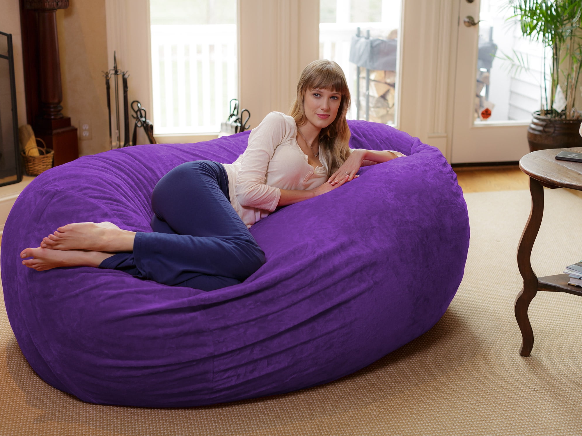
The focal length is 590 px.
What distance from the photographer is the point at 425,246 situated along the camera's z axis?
1925 mm

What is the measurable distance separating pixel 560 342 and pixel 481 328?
0.27m

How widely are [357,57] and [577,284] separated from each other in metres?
2.97

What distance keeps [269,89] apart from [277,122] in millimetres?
2160

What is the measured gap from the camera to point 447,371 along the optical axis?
6.41 ft

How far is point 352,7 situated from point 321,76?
2.37m

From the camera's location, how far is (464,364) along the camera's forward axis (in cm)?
200

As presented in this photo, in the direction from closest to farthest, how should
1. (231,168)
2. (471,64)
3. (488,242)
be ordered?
(231,168)
(488,242)
(471,64)

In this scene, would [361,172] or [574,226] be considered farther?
[574,226]

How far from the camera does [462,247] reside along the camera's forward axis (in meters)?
2.08

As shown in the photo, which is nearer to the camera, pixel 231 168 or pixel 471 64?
pixel 231 168

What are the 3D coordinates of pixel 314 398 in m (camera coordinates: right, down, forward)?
(0.07, 0.55, 1.80)

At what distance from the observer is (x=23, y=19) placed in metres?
3.64

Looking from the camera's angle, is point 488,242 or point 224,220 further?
point 488,242

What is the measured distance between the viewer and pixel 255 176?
7.07 feet

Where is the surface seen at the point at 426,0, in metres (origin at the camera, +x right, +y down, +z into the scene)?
(1.00, -1.60, 4.32)

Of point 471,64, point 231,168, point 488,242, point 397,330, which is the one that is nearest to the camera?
point 397,330

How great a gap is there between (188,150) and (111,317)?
1.16 m

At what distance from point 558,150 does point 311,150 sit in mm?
933

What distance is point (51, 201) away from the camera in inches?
72.6

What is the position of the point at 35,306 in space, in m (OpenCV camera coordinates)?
(-0.73, 0.25, 1.68)

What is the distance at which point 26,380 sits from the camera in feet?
6.19

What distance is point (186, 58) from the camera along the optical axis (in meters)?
4.21
